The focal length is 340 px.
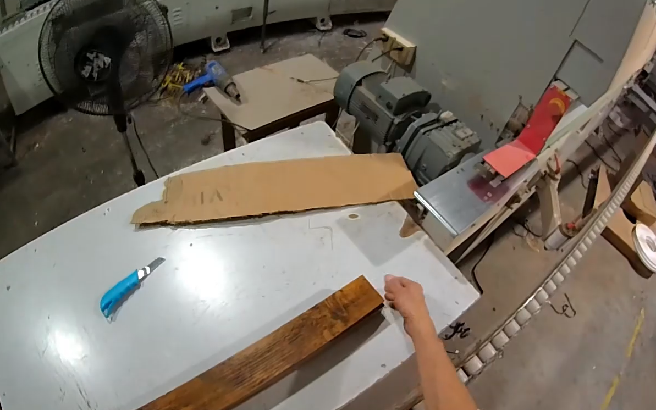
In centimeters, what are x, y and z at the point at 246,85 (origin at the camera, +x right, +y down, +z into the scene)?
(-35.3, -49.7, 135.0)

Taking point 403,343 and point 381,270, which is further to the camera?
point 381,270

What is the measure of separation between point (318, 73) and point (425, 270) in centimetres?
115.6

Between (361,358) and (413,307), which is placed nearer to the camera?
(413,307)

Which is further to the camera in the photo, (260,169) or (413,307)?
(260,169)

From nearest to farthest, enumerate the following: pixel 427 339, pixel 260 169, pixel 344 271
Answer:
pixel 427 339 < pixel 344 271 < pixel 260 169

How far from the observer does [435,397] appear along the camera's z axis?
0.422 meters

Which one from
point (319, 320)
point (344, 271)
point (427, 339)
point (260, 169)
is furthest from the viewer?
point (260, 169)

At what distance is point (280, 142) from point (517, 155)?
683 millimetres

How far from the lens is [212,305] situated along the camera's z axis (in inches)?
26.37

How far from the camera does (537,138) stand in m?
0.870

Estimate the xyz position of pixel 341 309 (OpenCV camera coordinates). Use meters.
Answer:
(0.023, 0.199, 0.628)

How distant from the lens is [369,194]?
2.897 feet

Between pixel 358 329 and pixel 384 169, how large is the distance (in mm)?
464

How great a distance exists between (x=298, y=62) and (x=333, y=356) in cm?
133.2

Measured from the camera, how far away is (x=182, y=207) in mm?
768

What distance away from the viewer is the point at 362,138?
1652 mm

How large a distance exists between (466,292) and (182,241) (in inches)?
26.76

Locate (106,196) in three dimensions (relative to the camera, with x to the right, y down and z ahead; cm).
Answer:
(-135.9, -5.6, 175.7)

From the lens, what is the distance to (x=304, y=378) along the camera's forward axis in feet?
1.975

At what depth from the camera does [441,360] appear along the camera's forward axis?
45.8cm

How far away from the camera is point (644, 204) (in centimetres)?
214.7

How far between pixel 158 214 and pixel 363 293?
51.1 centimetres
